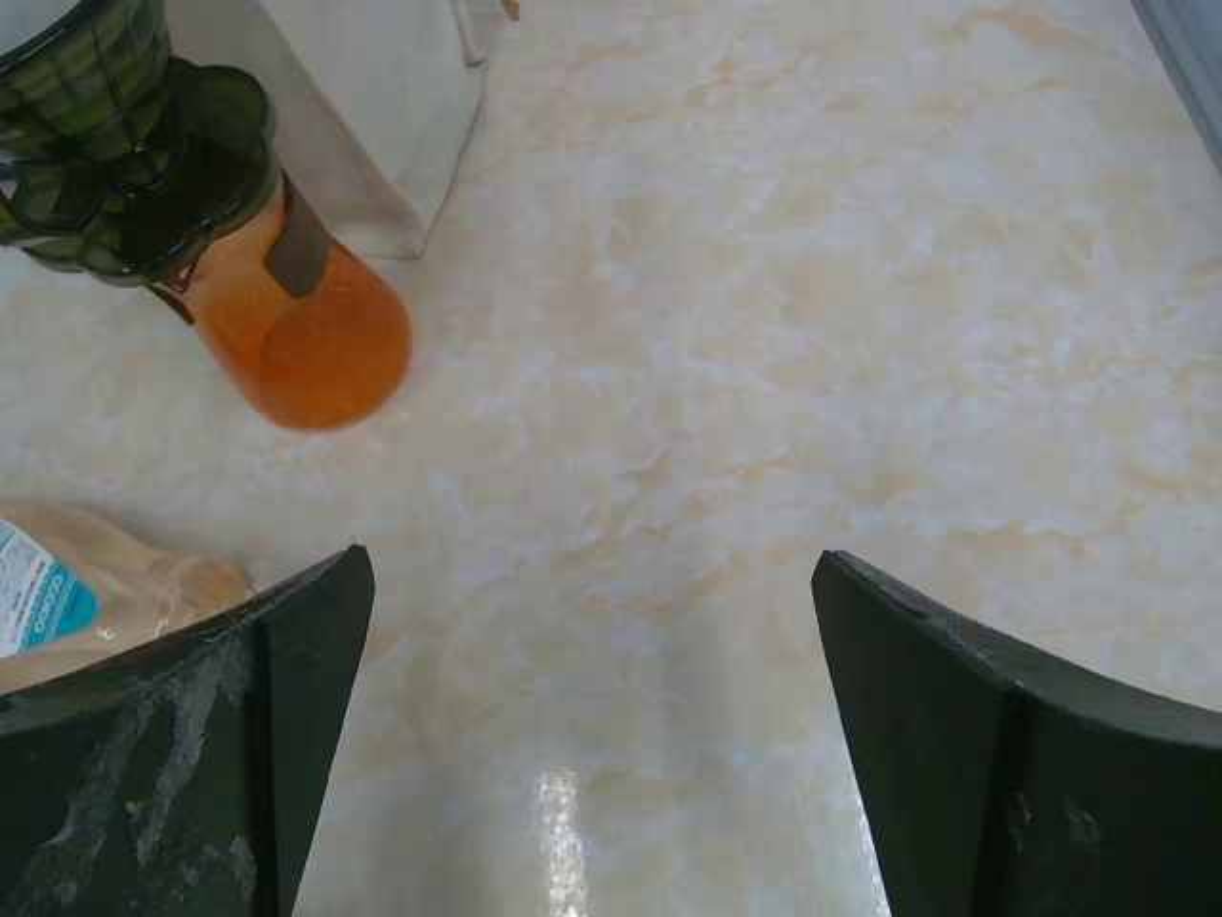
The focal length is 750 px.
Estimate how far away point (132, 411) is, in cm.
38.3
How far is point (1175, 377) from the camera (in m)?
0.321
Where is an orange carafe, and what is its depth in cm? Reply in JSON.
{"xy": [319, 358], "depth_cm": 32.7}
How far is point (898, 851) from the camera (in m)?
0.109
